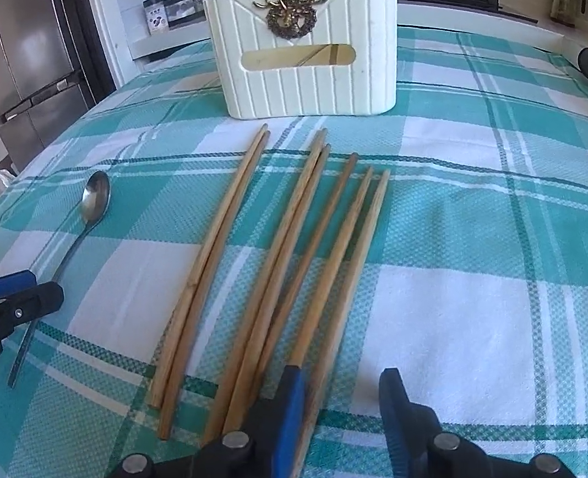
[INFO] point (237, 376) compared to point (364, 185), nearer: Point (237, 376)
[INFO] point (547, 96) compared to point (420, 132), nearer: Point (420, 132)
[INFO] point (326, 349) compared to point (119, 293), nearer: Point (326, 349)
